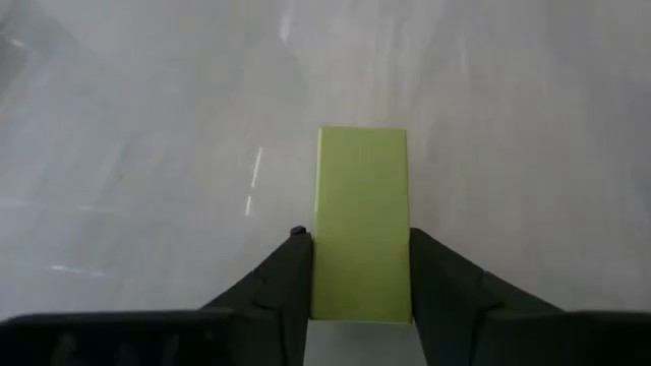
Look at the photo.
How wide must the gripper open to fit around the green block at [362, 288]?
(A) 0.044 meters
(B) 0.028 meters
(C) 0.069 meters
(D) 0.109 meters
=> (B) 0.028 meters
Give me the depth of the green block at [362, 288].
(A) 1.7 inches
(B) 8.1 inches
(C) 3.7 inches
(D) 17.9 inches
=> (C) 3.7 inches
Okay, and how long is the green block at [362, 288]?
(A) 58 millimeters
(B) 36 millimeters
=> (A) 58 millimeters
